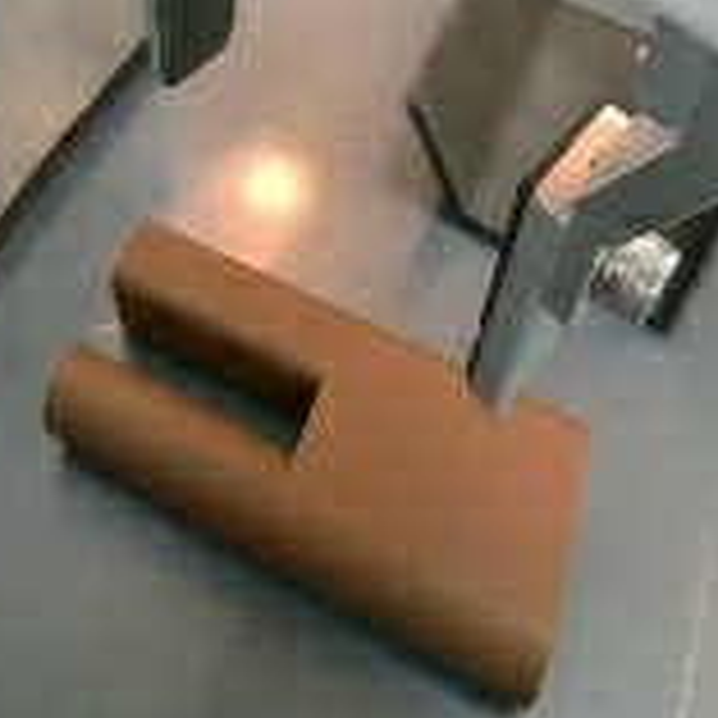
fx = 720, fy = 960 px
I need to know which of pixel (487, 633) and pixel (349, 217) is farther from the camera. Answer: pixel (349, 217)
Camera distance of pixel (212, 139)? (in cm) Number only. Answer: 28.7
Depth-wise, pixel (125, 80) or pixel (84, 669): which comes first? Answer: pixel (84, 669)
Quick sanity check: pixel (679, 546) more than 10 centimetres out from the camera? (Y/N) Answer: Y
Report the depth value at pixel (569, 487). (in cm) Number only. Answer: 20.4
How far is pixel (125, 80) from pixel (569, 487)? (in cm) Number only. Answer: 21.6
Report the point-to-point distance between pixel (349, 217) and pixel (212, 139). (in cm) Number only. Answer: 6.3
